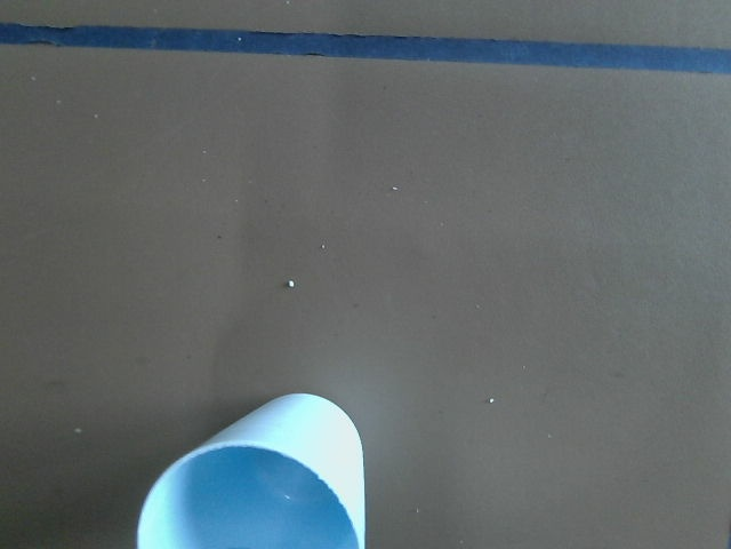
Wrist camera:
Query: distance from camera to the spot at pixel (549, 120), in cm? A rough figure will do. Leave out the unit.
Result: 23
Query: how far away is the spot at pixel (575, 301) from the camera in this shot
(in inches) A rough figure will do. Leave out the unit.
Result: 9
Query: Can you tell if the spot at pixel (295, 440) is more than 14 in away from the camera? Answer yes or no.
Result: no
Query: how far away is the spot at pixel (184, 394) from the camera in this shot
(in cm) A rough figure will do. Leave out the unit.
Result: 26
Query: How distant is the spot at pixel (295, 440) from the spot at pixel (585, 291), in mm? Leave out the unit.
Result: 142
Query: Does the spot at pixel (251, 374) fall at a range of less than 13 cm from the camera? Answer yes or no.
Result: no
